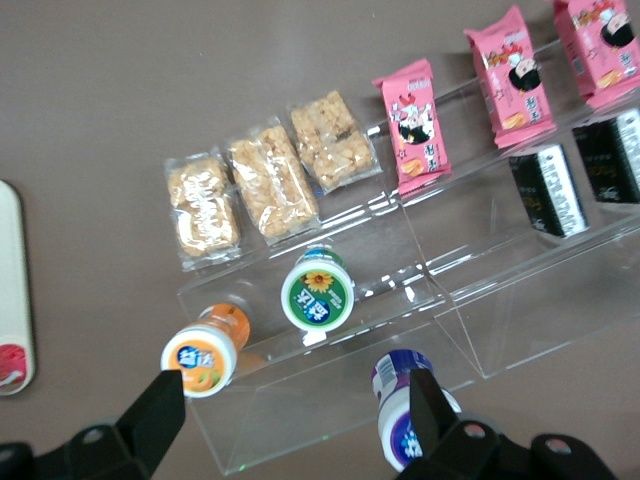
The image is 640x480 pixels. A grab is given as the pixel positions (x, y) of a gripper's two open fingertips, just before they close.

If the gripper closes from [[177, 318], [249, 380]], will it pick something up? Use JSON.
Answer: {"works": true}

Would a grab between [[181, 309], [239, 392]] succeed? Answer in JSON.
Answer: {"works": true}

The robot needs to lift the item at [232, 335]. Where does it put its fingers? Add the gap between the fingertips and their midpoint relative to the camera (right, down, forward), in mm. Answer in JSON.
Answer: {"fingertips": [[167, 338], [252, 357]], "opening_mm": 74, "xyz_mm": [-96, 91, 324]}

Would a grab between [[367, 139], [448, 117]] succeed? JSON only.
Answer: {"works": true}

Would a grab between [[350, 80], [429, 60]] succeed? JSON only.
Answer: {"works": false, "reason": "slips"}

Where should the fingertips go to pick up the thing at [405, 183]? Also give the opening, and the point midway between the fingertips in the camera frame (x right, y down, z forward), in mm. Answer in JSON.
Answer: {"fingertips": [[377, 142], [441, 125]], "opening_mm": 69, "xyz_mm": [89, -112, 404]}

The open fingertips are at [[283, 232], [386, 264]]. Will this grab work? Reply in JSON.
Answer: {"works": false, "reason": "slips"}

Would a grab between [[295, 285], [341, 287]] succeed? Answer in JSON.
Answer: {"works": false, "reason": "too_narrow"}

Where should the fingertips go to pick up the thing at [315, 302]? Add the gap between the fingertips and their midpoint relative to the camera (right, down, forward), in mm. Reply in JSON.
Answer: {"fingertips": [[273, 281], [363, 296]], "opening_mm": 75, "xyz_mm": [-5, 40, 317]}

